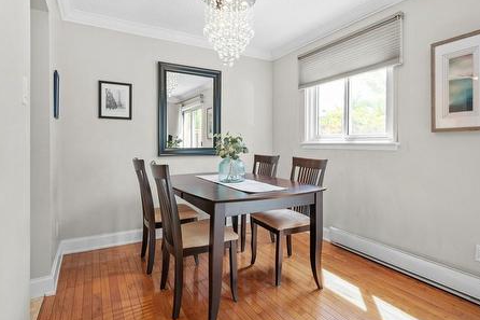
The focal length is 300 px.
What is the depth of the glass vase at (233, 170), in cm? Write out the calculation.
Edges: (218, 170), (245, 170)
Actual size: about 23.7 cm
Size in pixels = 245 - 218 = 27 px
Depth = focal length * actual size / size in pixels = 300 * 23.7 / 27 = 263.3 cm
